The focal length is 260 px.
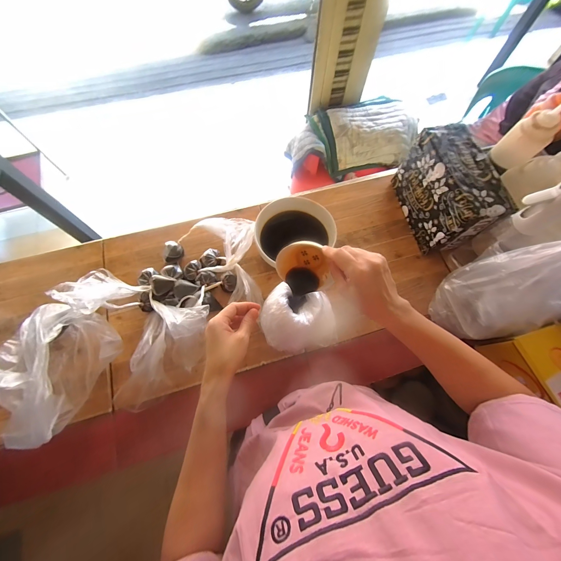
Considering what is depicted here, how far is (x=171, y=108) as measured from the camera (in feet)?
5.928

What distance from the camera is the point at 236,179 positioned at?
7.014ft

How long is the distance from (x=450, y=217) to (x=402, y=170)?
0.644ft

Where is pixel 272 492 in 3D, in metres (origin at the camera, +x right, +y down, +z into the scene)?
(-0.007, 0.187, 0.225)

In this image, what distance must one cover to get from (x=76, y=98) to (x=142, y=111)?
73.2 centimetres

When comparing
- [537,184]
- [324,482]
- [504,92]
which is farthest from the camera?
[504,92]

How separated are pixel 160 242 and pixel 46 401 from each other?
38.2 cm

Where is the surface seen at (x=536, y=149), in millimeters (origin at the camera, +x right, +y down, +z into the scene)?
(513, -264, 514)

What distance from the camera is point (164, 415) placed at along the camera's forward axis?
20.24 inches

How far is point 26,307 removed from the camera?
0.578 metres

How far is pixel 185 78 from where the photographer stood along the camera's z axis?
222.3cm

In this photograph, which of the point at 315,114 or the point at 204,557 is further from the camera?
the point at 315,114

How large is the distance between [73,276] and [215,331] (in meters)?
0.444

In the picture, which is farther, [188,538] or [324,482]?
[188,538]

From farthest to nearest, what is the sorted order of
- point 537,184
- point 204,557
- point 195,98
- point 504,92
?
point 195,98 > point 504,92 > point 537,184 > point 204,557

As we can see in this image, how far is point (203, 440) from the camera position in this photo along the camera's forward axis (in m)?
0.333

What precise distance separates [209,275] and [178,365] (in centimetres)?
19.8

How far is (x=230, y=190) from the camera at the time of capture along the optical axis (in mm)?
2179

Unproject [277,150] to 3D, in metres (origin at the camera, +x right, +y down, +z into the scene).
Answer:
(-0.024, -1.030, 2.029)

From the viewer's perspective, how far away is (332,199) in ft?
2.239

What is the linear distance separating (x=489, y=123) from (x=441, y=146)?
0.750m

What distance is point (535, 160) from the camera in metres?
0.499

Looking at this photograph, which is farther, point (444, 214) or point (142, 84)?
point (142, 84)
